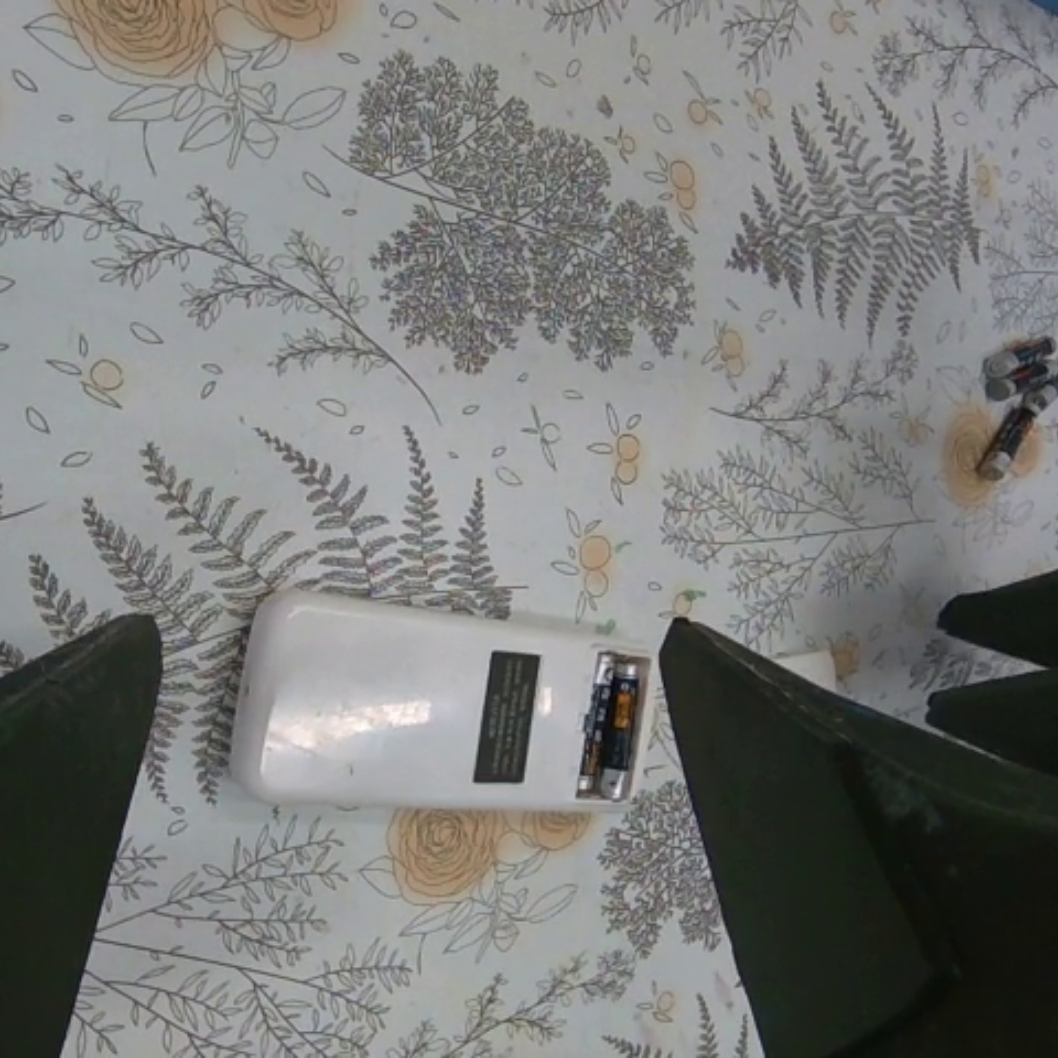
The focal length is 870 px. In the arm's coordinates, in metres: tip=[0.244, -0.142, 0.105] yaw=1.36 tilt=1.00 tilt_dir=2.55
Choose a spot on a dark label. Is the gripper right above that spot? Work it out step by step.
Dark label: pixel (512, 682)
Spot straight below the gripper: (265, 613)
Offset right in the picture ≈ 0.071 m
Offset up in the picture ≈ -0.022 m
Picture right, in the arm's axes = (cos(yaw), sin(yaw)) = (cos(1.36), sin(1.36)) = (0.209, 0.978)
Picture up, in the arm's axes = (-sin(yaw), cos(yaw)) = (-0.978, 0.209)
Move = offset right × picture right + offset up × picture up = 0.071 × (0.209, 0.978) + (-0.022) × (-0.978, 0.209) = (0.036, 0.065) m
New position = tip + move = (0.244, -0.142) + (0.036, 0.065) = (0.280, -0.077) m
Length of the move = √(0.036² + 0.065²) = 0.074 m
Lined up (within 0.02 m)? 0.074 ≥ 0.02, so no
